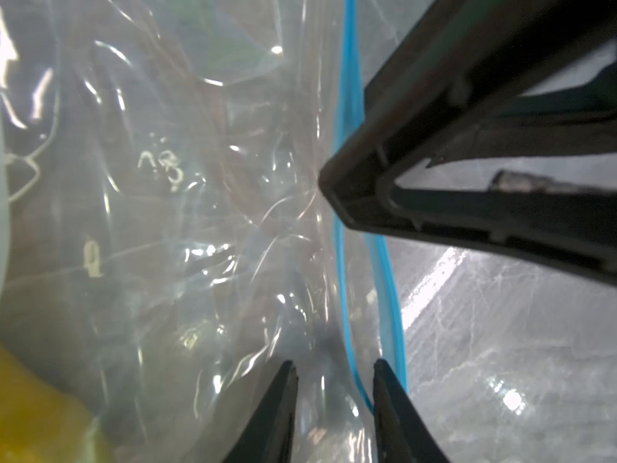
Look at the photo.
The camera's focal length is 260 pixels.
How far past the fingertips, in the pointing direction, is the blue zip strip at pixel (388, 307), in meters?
around 0.025 meters
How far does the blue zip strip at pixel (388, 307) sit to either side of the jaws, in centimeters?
2.3 centimeters to the right
